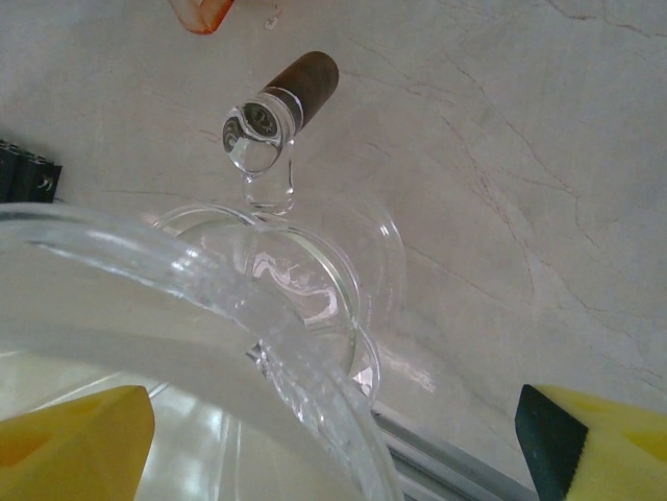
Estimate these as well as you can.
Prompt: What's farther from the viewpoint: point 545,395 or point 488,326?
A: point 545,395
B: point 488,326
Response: B: point 488,326

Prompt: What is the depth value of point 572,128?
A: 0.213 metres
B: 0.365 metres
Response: A: 0.213 metres

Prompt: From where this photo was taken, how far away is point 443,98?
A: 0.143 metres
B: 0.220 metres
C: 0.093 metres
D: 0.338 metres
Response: B: 0.220 metres

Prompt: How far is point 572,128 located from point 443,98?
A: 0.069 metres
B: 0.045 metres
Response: A: 0.069 metres

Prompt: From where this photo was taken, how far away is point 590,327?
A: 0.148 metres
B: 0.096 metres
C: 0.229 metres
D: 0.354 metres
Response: C: 0.229 metres

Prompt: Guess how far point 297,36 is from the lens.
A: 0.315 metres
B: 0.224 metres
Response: B: 0.224 metres

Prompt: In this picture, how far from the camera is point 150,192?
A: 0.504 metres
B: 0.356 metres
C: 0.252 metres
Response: C: 0.252 metres

